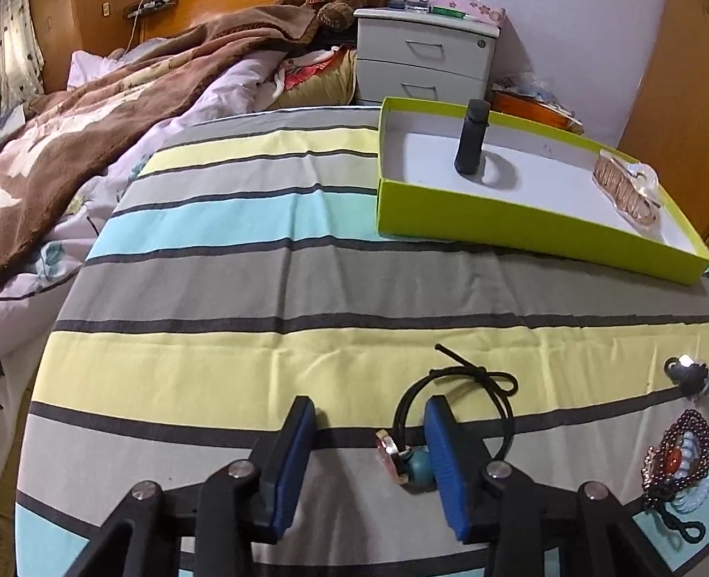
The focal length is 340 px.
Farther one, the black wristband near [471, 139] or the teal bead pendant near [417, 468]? The black wristband is the farther one.
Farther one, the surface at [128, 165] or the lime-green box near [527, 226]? The surface at [128, 165] is the farther one.
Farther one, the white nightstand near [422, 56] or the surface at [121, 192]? The white nightstand near [422, 56] is the farther one.
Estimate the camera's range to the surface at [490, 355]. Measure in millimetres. Roughly 139 millimetres from the viewpoint.
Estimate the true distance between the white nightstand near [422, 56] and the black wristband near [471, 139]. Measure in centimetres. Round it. That's roughly 81 centimetres.
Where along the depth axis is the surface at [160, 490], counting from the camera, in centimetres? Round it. Close to 6 centimetres.
